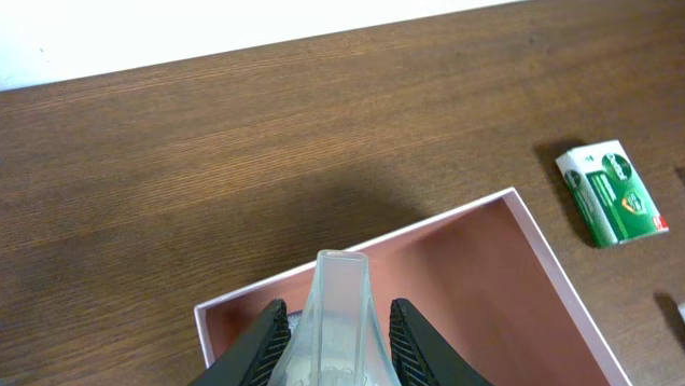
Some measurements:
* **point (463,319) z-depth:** 27.1 cm
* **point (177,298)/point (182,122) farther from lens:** point (182,122)
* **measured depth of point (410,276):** 28.0 cm
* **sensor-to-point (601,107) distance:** 36.6 cm
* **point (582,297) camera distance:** 28.8 cm
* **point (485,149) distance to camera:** 33.2 cm
